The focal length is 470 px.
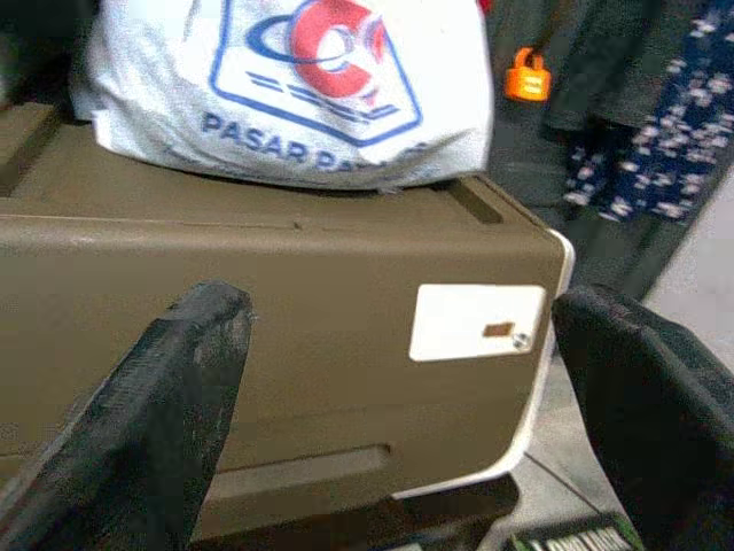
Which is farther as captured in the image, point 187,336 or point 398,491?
point 398,491

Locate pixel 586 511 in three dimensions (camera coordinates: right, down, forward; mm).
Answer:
(447, 485, 940)

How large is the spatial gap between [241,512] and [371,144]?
0.830 ft

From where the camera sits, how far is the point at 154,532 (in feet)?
0.206

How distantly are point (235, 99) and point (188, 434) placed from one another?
0.273 meters

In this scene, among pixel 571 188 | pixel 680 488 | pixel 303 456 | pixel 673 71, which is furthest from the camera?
pixel 571 188

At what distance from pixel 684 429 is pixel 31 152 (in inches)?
13.87

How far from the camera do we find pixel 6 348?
21.2cm

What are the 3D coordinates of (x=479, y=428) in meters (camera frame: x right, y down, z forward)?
(0.083, 0.115, 0.341)

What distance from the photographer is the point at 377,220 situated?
0.336 meters

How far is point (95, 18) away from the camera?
0.296 m

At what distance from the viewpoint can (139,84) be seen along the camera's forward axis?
0.958 ft

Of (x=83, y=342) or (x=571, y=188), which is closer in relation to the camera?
(x=83, y=342)

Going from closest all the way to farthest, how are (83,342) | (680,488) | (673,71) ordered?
1. (680,488)
2. (83,342)
3. (673,71)

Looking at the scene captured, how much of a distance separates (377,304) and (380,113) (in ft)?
0.444

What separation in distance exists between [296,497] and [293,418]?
6.1cm

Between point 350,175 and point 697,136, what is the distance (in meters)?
0.925

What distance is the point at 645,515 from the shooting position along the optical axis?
0.236 feet

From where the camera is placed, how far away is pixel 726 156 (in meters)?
1.096

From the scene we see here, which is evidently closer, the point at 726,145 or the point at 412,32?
the point at 412,32

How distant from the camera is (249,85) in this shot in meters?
0.300

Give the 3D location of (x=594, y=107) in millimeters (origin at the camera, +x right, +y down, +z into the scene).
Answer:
(402, -293, 813)

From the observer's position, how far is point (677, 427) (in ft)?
0.214
